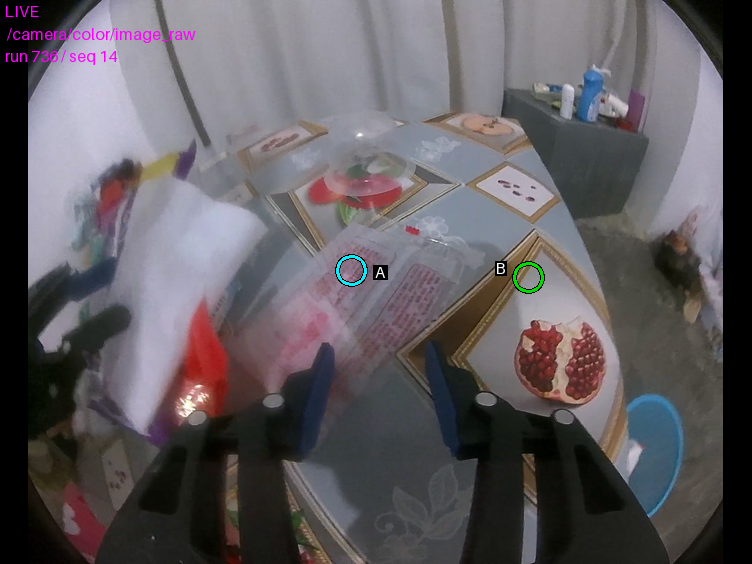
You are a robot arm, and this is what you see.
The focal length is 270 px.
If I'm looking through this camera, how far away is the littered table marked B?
Approximately 14.7cm.
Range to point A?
Around 16.7cm.
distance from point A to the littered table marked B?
The distance is about 11.0cm.
